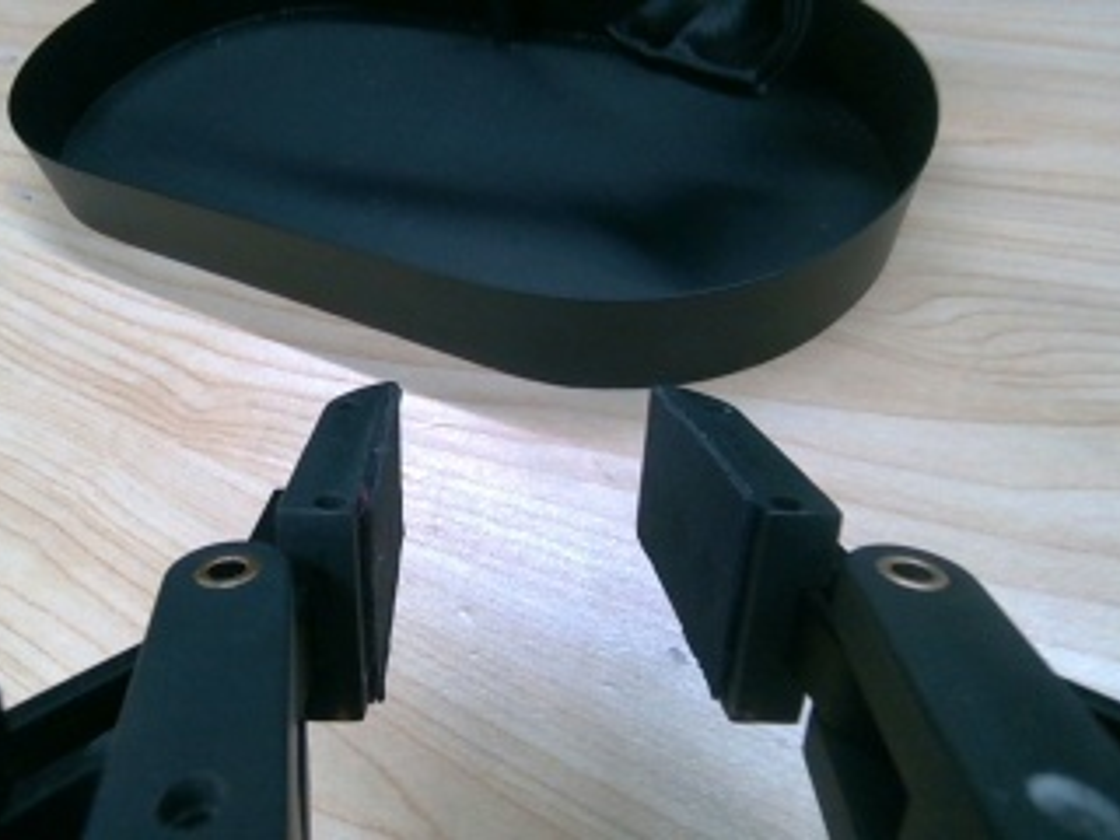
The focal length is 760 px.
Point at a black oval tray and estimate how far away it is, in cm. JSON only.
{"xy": [593, 218], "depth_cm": 21.5}
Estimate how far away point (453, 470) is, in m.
0.17
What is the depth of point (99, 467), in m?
0.19
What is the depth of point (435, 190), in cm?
23.4
